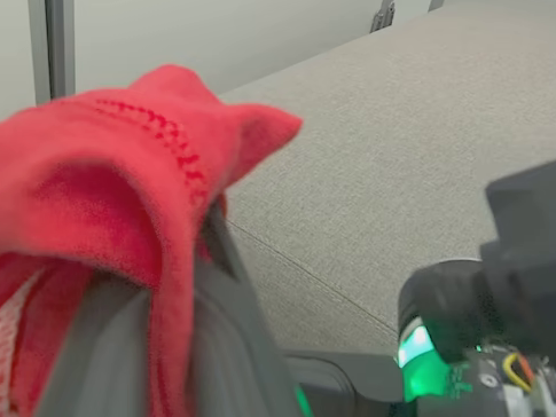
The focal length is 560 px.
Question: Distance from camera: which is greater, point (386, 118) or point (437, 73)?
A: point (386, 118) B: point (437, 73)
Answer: B

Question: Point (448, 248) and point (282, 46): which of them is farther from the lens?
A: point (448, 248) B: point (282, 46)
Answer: B

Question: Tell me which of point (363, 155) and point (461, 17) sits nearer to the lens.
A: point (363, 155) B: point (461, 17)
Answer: A

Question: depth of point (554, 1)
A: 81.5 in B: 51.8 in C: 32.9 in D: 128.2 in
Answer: B

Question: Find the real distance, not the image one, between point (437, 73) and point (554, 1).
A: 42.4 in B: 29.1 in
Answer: B

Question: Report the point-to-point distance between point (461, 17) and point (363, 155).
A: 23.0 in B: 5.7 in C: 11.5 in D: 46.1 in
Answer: A

